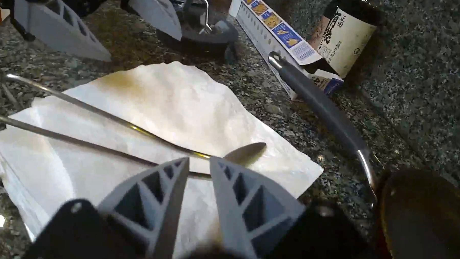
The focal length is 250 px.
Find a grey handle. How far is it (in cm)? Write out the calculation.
Position in the image: (336, 120)
Edges: (289, 63), (377, 184)
Apparent span = √((377 - 289)² + (184 - 63)²) = 150 px
Physical span ≈ 15.7 cm
Distance = focal length × physical span / apparent span = 250 × 15.7 / 150 = 26.2 cm
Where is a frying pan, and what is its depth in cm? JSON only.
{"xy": [420, 240], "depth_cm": 19.1}
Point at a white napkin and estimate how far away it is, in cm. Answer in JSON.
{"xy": [174, 99], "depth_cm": 21.4}
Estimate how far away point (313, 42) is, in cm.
46.9
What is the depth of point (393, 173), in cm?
22.2
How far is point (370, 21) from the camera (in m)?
0.344
